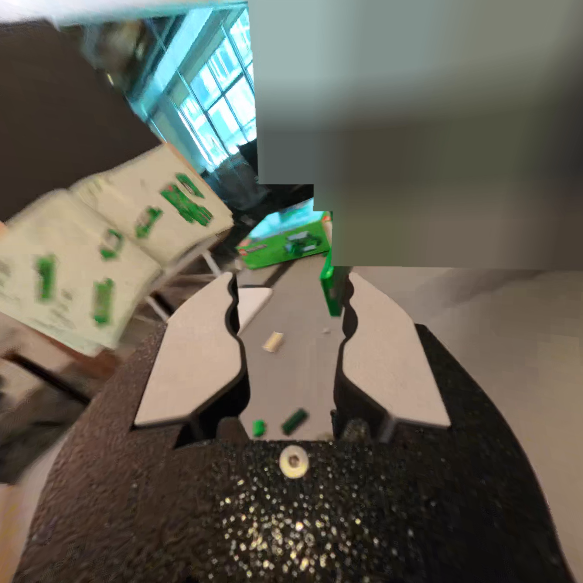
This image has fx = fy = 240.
Seen from the camera, pixel column 321, row 338 lies at a depth of 36 centimetres.
The distance from the camera to pixel column 190, row 190 is 49 centimetres.
Depth-wise, of pixel column 17, row 38 and pixel column 33, row 1, the nearer is pixel column 17, row 38.
The estimated depth of pixel column 155, row 263 from the camera is 39 centimetres.
Between pixel column 58, row 148 and pixel column 44, row 269, the greater distance from the camera belongs to pixel column 58, row 148.
The 3D distance between pixel column 44, row 269 and pixel column 33, row 1 comes to 293 centimetres.
